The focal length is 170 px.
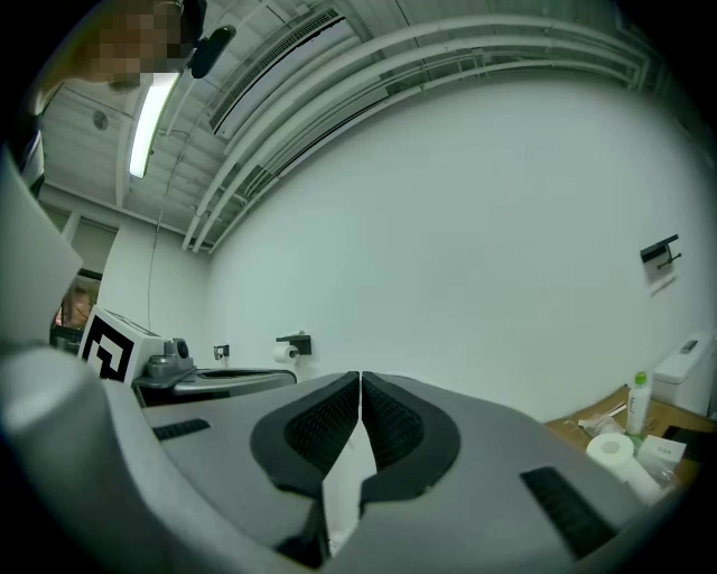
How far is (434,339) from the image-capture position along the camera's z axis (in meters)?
0.542

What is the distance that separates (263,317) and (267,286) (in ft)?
0.715

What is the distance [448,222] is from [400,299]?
0.356m

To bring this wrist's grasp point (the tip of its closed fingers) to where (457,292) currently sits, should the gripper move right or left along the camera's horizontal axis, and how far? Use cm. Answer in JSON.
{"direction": "right", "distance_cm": 34.0}

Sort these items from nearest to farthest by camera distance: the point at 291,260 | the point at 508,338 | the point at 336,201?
the point at 508,338, the point at 336,201, the point at 291,260

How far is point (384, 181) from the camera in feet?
2.547

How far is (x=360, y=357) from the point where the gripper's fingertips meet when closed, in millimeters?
600

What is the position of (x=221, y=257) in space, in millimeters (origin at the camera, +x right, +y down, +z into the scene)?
(-1832, -419, 1846)

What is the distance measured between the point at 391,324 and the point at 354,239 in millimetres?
433

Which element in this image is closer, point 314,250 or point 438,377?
point 438,377

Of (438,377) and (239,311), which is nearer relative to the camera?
(438,377)

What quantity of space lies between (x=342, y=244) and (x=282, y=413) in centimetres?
81.7

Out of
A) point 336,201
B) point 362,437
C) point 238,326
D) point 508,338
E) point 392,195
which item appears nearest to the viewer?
point 508,338

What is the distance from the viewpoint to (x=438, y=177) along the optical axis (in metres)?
0.637

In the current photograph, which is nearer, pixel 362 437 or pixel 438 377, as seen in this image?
pixel 438 377

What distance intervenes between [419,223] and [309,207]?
0.738 metres

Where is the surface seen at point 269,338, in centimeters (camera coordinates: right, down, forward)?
(-58.0, 31.3, 98.4)

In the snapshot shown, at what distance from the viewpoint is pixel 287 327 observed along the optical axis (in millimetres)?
911

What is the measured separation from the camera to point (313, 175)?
1116 millimetres

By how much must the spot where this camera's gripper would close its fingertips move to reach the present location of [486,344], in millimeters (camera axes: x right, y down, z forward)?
(411, 125, 348)

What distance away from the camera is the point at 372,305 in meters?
0.681

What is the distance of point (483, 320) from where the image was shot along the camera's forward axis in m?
0.475

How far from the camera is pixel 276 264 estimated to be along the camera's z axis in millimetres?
1088

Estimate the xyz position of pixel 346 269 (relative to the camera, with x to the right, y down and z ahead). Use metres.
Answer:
(-0.063, -0.090, 0.778)

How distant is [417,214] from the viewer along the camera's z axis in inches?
25.90

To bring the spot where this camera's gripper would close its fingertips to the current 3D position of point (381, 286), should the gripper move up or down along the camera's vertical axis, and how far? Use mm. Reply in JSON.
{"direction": "up", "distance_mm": 63}

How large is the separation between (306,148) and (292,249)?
36.17 inches
